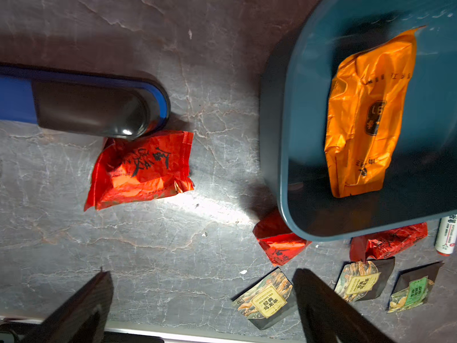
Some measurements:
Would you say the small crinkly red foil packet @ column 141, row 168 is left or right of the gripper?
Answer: left
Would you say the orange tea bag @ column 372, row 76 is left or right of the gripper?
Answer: right
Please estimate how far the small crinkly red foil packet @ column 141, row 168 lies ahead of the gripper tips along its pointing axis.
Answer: 2.5 in
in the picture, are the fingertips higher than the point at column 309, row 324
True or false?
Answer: true
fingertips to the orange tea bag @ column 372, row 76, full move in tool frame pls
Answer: right 5.5 in, up 3.2 in and forward 4.4 in
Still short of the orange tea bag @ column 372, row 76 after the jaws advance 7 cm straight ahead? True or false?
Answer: true
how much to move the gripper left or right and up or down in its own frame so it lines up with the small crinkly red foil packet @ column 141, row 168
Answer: left 1.8 in and up 1.0 in
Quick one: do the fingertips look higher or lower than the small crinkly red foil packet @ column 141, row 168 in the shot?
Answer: lower
